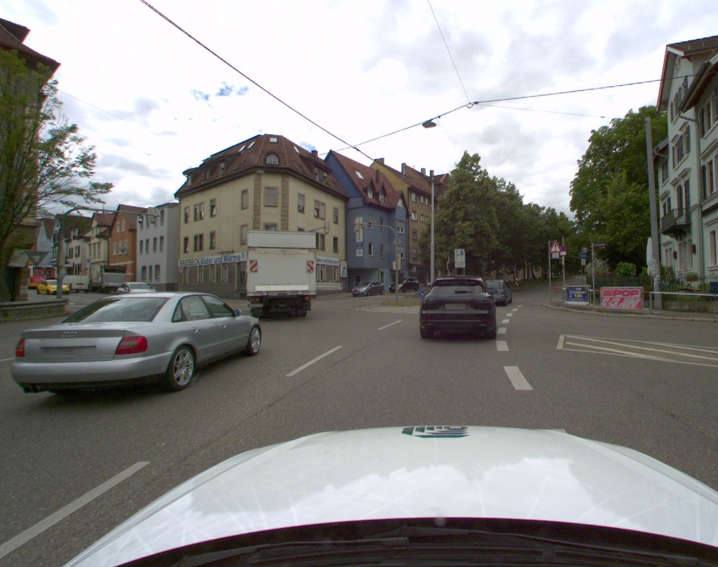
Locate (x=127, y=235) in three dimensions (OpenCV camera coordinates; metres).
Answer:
(-29.63, -6.35, 59.28)

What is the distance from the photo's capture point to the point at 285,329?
13656 mm

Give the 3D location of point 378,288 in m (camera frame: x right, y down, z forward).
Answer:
(2.24, 0.45, 39.87)

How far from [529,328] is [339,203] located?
36659 millimetres

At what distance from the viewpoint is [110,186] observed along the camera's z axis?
23151 millimetres

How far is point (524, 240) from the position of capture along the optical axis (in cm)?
3911

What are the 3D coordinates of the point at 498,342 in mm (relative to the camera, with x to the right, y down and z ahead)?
(3419, 1410, 9311)

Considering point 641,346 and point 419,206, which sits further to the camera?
point 419,206

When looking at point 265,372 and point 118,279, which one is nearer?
point 265,372

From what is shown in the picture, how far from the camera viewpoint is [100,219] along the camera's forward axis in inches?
2734

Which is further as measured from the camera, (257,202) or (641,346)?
(257,202)

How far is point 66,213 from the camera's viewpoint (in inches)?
861

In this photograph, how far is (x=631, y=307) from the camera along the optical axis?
15444 millimetres

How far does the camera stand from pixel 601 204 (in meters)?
35.7

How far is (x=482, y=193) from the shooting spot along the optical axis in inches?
1281

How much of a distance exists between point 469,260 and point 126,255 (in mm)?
46850

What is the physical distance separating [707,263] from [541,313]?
1017 centimetres

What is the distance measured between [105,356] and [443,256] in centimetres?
3053

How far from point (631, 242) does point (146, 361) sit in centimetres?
3670

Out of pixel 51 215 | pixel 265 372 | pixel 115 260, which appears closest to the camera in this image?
pixel 265 372

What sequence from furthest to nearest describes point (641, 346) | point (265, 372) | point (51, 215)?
point (51, 215) → point (641, 346) → point (265, 372)

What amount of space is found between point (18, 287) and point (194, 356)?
25.3 meters

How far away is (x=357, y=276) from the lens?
50.5 metres
